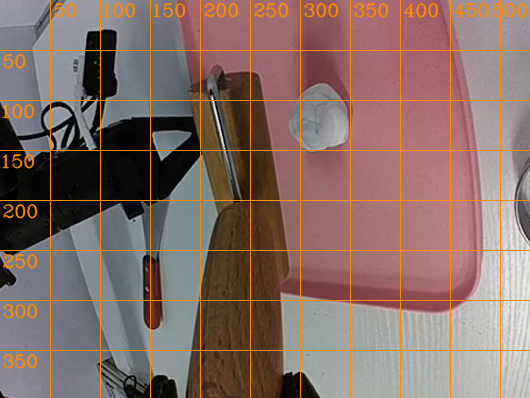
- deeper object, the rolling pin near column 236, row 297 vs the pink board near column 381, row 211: pink board
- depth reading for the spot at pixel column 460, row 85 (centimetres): 19
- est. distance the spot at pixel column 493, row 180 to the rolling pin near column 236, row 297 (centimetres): 18
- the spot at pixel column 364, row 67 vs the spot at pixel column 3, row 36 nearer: spot at pixel column 364, row 67
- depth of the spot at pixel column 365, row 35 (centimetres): 22
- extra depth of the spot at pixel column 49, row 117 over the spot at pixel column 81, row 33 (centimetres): 15
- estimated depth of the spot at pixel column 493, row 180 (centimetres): 20
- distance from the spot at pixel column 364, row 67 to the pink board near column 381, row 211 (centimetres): 10
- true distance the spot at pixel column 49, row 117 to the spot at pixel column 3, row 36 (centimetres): 21
